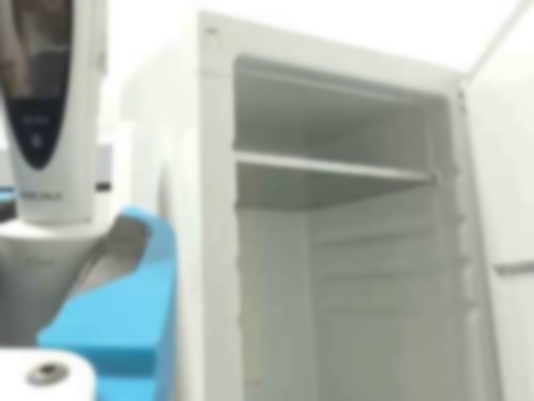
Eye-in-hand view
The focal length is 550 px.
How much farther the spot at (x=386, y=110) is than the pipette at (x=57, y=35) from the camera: 21.0 inches.
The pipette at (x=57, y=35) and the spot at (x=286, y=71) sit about 16.6 inches from each other.
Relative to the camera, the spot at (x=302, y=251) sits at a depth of 31.1 inches.
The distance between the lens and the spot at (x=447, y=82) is 23.9 inches.
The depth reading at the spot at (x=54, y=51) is 4.2 inches.
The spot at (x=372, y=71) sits 21.7 inches from the camera.
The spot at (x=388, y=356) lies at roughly 26.0 inches from the camera.
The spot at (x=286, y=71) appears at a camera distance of 20.2 inches.
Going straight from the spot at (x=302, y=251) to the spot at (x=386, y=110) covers 9.7 inches.
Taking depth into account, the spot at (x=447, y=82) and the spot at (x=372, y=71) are 4.2 inches apart.
